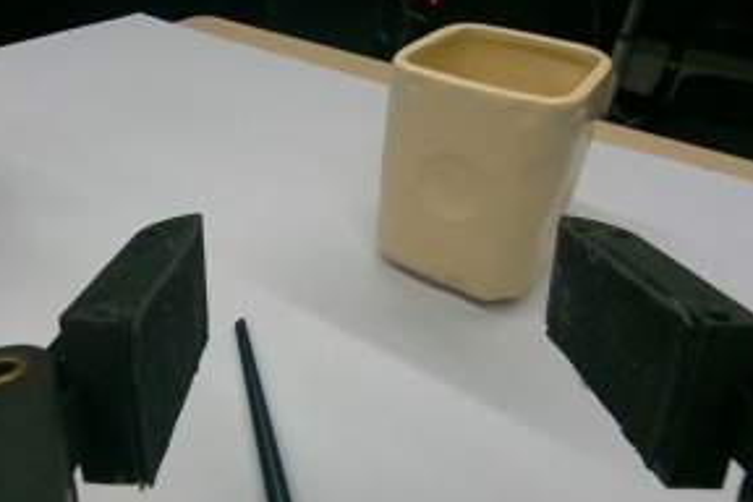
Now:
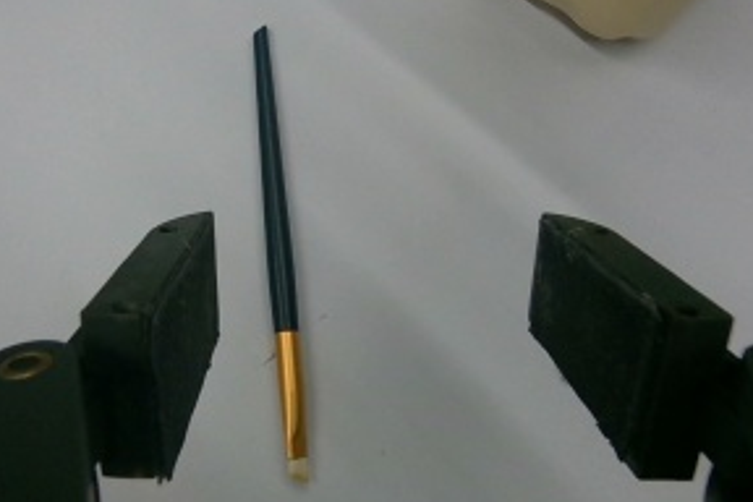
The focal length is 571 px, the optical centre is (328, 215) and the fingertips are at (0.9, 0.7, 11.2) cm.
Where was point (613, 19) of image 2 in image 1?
[491, 285]
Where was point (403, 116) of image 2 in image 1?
[358, 367]
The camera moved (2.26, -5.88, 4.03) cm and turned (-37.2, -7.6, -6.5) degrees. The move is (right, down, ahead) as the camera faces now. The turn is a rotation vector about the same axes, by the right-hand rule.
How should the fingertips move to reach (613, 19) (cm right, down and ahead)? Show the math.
Match in image 1: (491, 285)
Lens distortion: small
With the camera's turn undone = (491, 285) rotated by (37.2, 7.6, 6.5) degrees = (622, -95)
Parallax in y = -95 - 19 = -114 px
Pixels from centre = -95 - 215 = -310 px
Depth = (focal length * move down - pixels from centre * move ahead) / parallax = (571 * (-5.88) - (-310) * 4.03) / (-114) = (-3357.48 - (-1249.3)) / (-114) = -2108.18 / (-114) = 18.5 cm
Right of the camera = (x - centre x) * depth / focal length = (613 - 328) * 18.5 / 571 = 9.2 cm
Down from the camera = (y - centre y) * depth / focal length = (19 - 215) * 18.5 / 571 = -6.4 cm
From the fingertips = (right, down, depth) - fingertips = (9.2, -6.4, 18.5) - (0.9, 0.7, 11.2) = (8.3, -7.1, 7.3) cm
If I closed now, would that point be between the fingertips? no
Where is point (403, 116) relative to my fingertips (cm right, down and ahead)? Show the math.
Match in image 1: (358, 367)
Lens distortion: small
With the camera's turn undone = (358, 367) rotated by (37.2, 7.6, 6.5) degrees = (445, -12)
Parallax in y = -12 - 116 = -128 px
Pixels from centre = -12 - 215 = -227 px
Depth = (focal length * move down - pixels from centre * move ahead) / parallax = (571 * (-5.88) - (-227) * 4.03) / (-128) = (-3357.48 - (-914.81)) / (-128) = -2442.67 / (-128) = 19.1 cm
Right of the camera = (x - centre x) * depth / focal length = (403 - 328) * 19.1 / 571 = 2.5 cm
Down from the camera = (y - centre y) * depth / focal length = (116 - 215) * 19.1 / 571 = -3.3 cm
From the fingertips = (right, down, depth) - fingertips = (2.5, -3.3, 19.1) - (0.9, 0.7, 11.2) = (1.6, -4.0, 7.9) cm
If I closed now, would that point be between the fingertips? no
